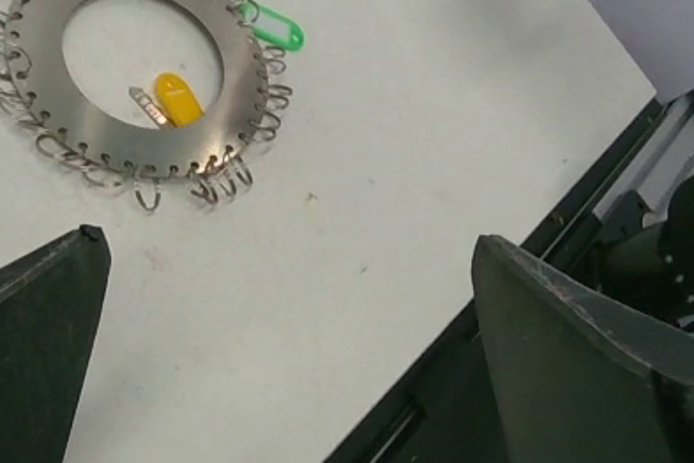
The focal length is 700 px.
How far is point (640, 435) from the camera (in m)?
0.073
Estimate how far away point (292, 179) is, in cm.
38.9
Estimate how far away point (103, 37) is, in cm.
36.3
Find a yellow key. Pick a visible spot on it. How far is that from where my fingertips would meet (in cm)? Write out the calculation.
Where the fingertips would meet: pixel (285, 247), depth ≈ 14.9 cm
Yellow key: pixel (173, 92), depth ≈ 36.7 cm
Ahead = object depth − fingertip depth = 36.7 − 14.9 = 21.8 cm
Right of the fingertips ≈ -6.6 cm
Down from the fingertips ≈ -5.6 cm
Straight-line distance = √(ahead² + right² + down²) = √(21.8² + (-6.6)² + (-5.6)²) = 23.5 cm
